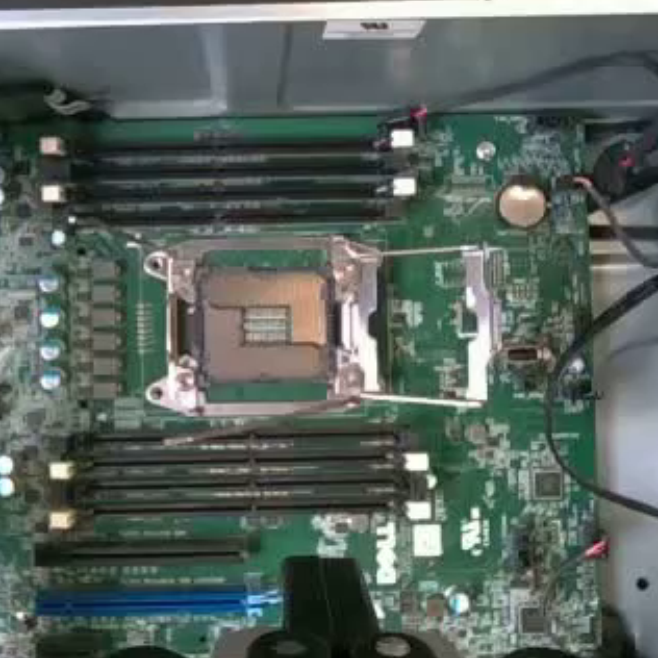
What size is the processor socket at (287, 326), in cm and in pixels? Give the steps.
Real size ~ 8.7 cm
Edge pixels: (167, 326), (369, 326)
Size in the image = 369 - 167 = 202 px
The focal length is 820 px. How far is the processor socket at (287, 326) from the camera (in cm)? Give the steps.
Depth = focal length * real size / size in the image = 820 * 8.7 / 202 = 35.3 cm
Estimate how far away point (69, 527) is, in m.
0.352
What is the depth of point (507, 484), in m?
0.355
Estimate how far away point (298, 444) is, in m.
0.354
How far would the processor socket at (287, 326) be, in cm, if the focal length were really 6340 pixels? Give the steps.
Depth = focal length * real size / size in the image = 6340 * 8.7 / 202 = 273.1 cm
